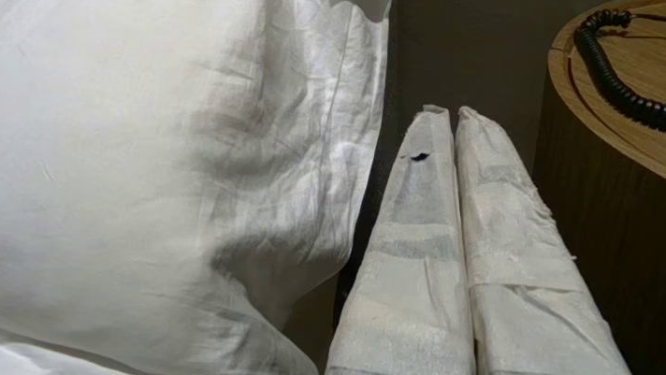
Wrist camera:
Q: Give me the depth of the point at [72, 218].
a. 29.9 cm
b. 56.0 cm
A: a
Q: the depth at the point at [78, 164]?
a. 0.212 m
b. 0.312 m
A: b
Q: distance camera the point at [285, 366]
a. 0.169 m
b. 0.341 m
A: b
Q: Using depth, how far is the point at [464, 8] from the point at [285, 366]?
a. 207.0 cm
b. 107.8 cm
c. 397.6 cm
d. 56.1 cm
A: d
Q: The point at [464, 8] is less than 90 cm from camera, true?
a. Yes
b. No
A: a
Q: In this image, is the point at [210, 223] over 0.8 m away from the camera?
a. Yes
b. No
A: b
